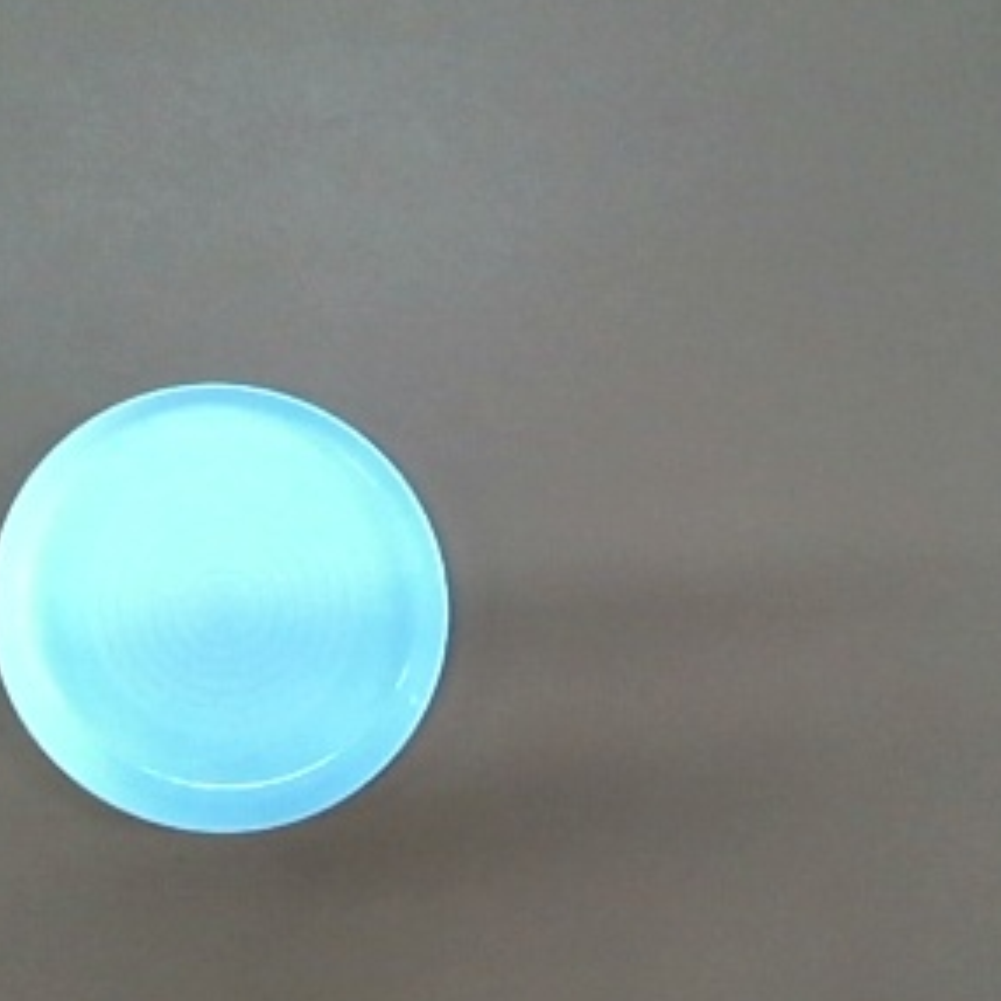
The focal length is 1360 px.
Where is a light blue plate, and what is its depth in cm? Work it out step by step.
Location: (222, 607)
Endpoints: (57, 446), (379, 767)
Size in the image = sqrt((379 - 57)**2 + (767 - 446)**2) = 455 px
True size ~ 18.4 cm
Depth = focal length * true size / size in the image = 1360 * 18.4 / 455 = 55.0 cm
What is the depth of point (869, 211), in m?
0.541
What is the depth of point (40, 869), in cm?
58.3
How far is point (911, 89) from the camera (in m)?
0.532
